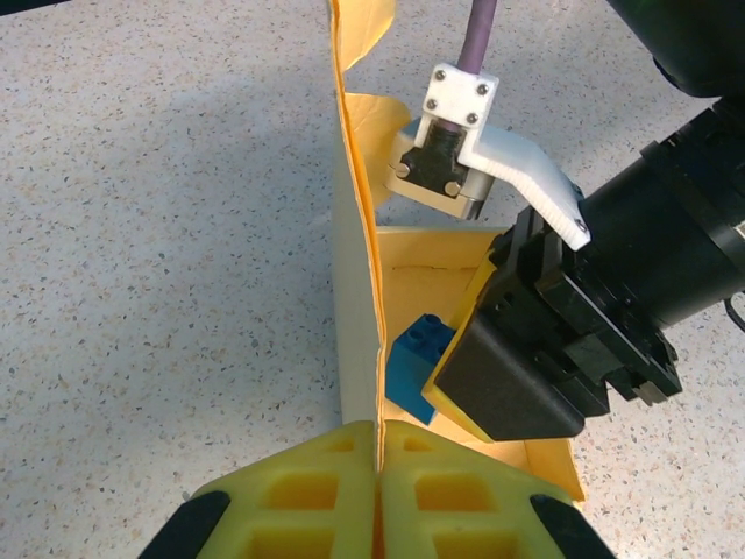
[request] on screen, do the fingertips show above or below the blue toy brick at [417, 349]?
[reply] Below
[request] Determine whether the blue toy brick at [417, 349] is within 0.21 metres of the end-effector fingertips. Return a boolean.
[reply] True
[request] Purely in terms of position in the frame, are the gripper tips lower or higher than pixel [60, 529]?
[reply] Higher
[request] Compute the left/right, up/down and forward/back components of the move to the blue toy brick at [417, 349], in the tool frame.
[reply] 0.018 metres to the right; 0.054 metres down; 0.109 metres forward
